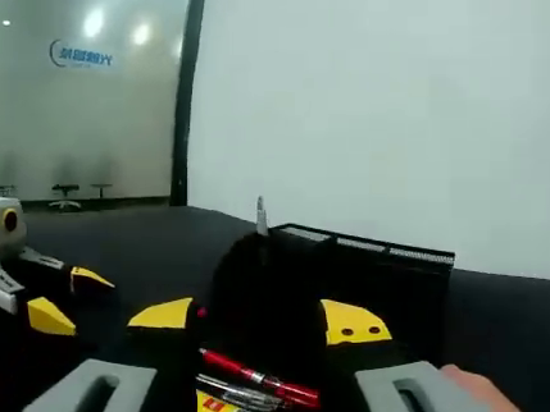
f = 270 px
### Kindly provide the distance between the spot at pixel 142,123 and the spot at pixel 144,301. Measure in cm.
77.6 cm

### i need the depth for the spot at pixel 144,301
Measure in cm.
29.8 cm

### Who's farther from the camera here, the spot at pixel 368,225 or the spot at pixel 180,67?
The spot at pixel 180,67

